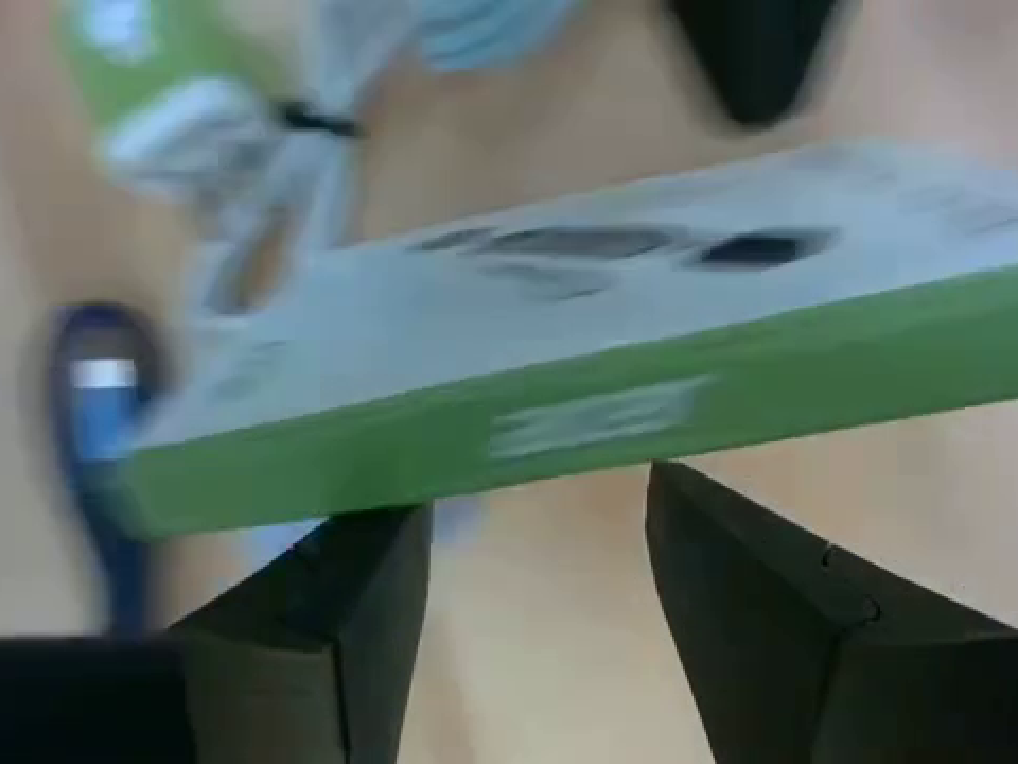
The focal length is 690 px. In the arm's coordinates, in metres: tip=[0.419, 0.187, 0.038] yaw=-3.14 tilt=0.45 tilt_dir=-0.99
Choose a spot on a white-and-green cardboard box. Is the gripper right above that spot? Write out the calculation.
White-and-green cardboard box: at (821, 287)
Spot straight below the gripper: (584, 472)
Offset right in the picture: about 0.032 m
Offset up in the picture: about 0.028 m
Picture right, in the arm's axes = (cos(yaw), sin(yaw)) = (cos(-3.14), sin(-3.14)) = (-1.000, -0.002)
Picture up, in the arm's axes = (-sin(yaw), cos(yaw)) = (0.002, -1.000)
Move = offset right * picture right + offset up * picture up = 0.032 * (-1.000, -0.002) + 0.028 * (0.002, -1.000) = (-0.032, -0.028) m
Goal = tip + move = (0.419, 0.187) + (-0.032, -0.028) = (0.387, 0.159) m
Distance to move = sqrt((-0.032)^2 + (-0.028)^2) = 0.043 m
Lined up (within 0.02 m)? 0.043 >= 0.02, so no
